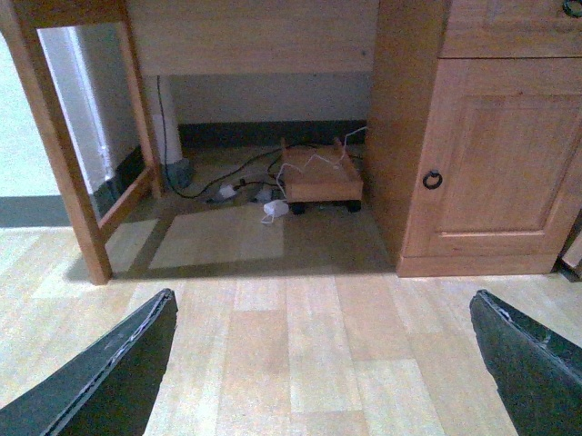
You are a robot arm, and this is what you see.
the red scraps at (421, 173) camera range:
no red scraps in this image
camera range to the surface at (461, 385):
0.675 m
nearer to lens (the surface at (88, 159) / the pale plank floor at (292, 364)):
the pale plank floor at (292, 364)
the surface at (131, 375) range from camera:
0.077 m
